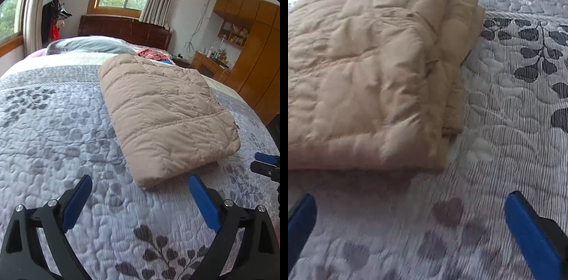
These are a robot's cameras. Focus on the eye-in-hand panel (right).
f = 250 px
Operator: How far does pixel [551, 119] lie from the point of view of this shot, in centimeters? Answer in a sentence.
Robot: Measured from the camera, pixel [551, 119] is 20.3 centimeters away.
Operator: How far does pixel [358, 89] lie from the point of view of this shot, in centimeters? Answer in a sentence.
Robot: Measured from the camera, pixel [358, 89] is 16.0 centimeters away.
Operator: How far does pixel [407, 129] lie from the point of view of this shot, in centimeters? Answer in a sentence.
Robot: Measured from the camera, pixel [407, 129] is 14.3 centimeters away.
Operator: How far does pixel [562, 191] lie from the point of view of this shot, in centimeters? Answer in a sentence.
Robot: Measured from the camera, pixel [562, 191] is 17.0 centimeters away.
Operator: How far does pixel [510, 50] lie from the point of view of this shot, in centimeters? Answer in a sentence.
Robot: Measured from the camera, pixel [510, 50] is 25.4 centimeters away.
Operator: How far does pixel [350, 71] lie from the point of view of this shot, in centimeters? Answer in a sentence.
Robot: Measured from the camera, pixel [350, 71] is 16.8 centimeters away.
